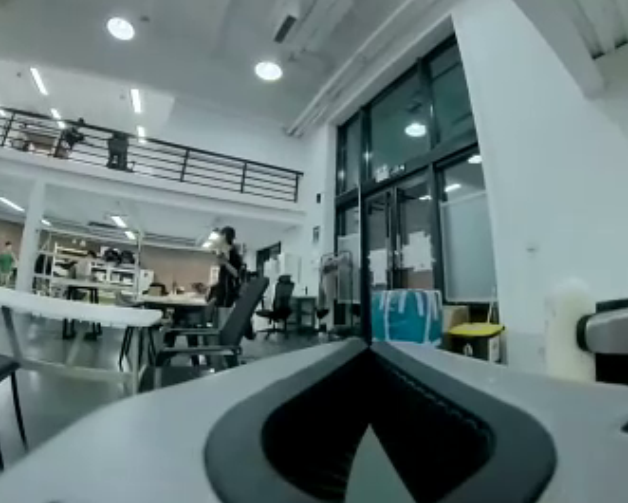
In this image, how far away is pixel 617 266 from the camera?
1.44m

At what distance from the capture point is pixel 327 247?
5824 millimetres

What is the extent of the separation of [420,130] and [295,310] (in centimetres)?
427.3

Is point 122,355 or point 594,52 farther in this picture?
point 122,355

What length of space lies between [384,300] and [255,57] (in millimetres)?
5918

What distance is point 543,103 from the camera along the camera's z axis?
1897 mm

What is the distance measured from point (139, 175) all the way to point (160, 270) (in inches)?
192.74

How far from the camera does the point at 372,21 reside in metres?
4.19

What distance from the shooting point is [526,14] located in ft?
3.26

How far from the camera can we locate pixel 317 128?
21.191ft

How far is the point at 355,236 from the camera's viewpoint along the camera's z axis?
5.24 meters

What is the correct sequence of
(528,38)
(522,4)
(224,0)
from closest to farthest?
(522,4), (528,38), (224,0)

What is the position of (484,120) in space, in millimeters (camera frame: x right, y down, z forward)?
(1823, -1394, 2510)

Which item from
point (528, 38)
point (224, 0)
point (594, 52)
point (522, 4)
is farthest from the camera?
point (224, 0)

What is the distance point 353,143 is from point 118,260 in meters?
5.21

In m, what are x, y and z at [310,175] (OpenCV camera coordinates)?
(-0.119, -1.766, 6.570)

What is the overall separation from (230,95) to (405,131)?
4.32m

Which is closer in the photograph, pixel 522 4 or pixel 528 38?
pixel 522 4

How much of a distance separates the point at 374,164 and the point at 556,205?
138.27 inches

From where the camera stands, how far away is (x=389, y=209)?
4283 millimetres

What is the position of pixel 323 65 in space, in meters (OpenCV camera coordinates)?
(0.078, -4.001, 5.415)

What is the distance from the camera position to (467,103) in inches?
126.25

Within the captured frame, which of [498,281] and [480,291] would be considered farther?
[480,291]
